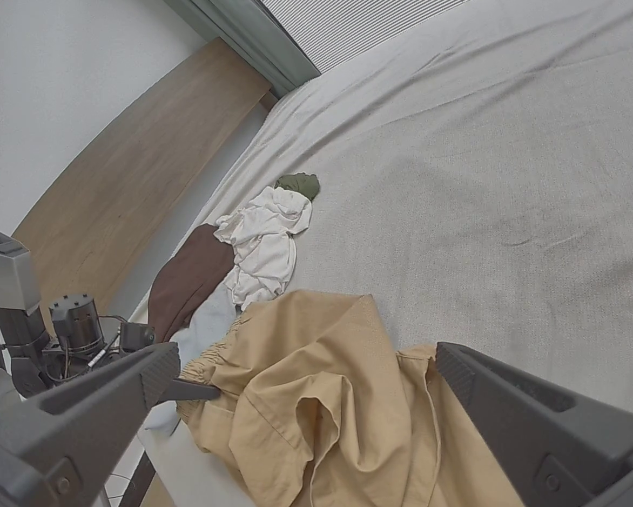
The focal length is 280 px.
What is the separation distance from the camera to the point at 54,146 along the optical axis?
0.694m

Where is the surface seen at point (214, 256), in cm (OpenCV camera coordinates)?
(-22.4, 1.0, 59.6)

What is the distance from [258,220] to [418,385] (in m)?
0.412

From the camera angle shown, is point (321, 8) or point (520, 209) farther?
point (321, 8)

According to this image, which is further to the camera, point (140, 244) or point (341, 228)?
point (140, 244)

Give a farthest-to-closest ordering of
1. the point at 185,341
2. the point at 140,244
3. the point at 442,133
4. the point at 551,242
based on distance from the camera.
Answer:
the point at 140,244 → the point at 185,341 → the point at 442,133 → the point at 551,242

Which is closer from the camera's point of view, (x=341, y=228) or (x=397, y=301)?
(x=397, y=301)

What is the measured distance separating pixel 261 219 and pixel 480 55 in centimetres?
56.1

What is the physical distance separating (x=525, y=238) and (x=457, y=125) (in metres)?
0.236

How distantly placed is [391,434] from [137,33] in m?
1.549

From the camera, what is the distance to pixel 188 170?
3.299 ft

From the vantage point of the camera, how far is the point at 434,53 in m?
0.563

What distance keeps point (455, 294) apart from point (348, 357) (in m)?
0.121

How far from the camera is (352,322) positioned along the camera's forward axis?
0.276 m

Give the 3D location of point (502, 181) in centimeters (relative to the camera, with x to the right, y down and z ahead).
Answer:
(22.0, -7.7, 28.7)

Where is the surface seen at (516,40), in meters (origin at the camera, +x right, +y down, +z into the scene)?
(0.402, -0.395, 0.378)

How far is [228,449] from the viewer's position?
24.6 cm

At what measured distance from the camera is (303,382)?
27.0cm

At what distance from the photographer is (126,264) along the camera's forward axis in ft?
2.772

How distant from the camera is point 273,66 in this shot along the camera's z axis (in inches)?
45.88

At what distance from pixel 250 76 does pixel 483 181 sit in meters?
1.319

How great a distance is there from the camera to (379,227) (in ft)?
1.270

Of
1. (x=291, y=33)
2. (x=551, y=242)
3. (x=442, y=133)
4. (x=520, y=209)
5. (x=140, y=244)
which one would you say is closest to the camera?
(x=551, y=242)
